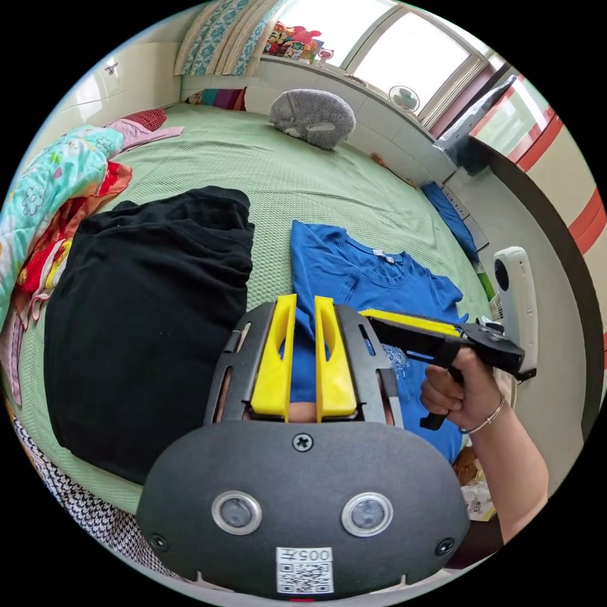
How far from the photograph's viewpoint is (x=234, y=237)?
23.4 cm

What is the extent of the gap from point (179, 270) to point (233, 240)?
85 mm

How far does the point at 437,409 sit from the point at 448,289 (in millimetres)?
487

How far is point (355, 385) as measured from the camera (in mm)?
71

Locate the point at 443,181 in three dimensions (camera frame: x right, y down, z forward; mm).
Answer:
(1403, -1284, 1218)

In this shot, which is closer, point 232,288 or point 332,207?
point 232,288

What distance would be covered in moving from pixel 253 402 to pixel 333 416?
3.3cm

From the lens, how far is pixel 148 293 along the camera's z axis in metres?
0.16

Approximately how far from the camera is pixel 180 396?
5.99 inches

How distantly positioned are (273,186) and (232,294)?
36.3 cm

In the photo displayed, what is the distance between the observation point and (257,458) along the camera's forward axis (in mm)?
42

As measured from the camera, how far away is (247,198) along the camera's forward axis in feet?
0.90

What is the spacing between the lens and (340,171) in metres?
0.68

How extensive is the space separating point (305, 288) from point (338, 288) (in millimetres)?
83

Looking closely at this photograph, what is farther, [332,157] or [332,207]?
[332,157]

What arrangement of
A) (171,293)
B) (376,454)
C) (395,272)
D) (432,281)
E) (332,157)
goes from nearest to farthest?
(376,454) < (171,293) < (395,272) < (432,281) < (332,157)

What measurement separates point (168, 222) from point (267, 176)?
353 mm

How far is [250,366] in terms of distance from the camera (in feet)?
0.25

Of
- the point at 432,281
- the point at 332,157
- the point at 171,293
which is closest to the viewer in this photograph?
the point at 171,293

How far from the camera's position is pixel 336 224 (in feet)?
1.42

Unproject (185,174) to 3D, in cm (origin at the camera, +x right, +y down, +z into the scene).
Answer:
(-33.3, -36.3, 33.4)

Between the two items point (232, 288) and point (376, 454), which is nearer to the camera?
point (376, 454)

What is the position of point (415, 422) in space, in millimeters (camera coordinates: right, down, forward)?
(237, 251, 296)
